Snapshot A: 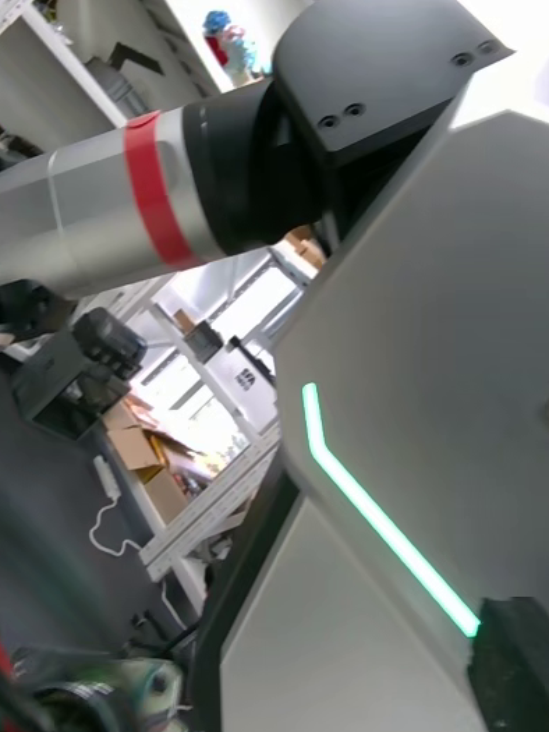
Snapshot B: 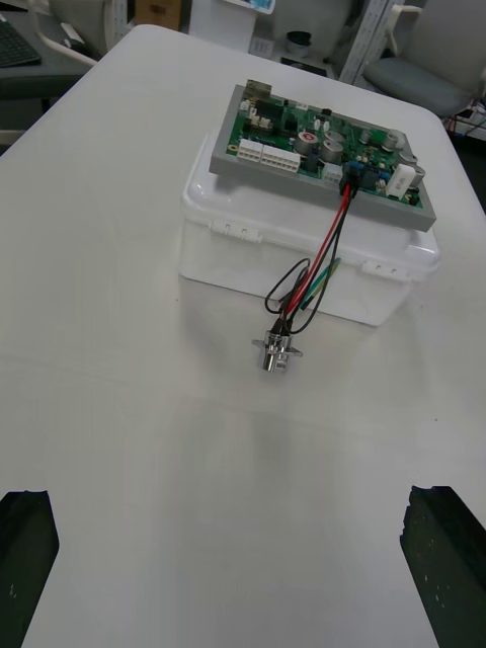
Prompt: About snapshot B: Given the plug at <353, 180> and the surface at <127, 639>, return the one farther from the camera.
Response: plug at <353, 180>

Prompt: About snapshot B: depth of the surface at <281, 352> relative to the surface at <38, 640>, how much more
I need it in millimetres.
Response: 116

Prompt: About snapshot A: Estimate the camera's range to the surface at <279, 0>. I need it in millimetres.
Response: 3084

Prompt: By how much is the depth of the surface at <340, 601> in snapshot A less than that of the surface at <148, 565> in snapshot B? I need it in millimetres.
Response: 94

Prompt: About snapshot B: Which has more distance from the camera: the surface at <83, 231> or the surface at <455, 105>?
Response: surface at <455, 105>

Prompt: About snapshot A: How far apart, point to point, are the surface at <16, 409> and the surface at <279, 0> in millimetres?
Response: 2684

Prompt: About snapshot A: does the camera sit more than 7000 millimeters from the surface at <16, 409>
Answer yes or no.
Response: no

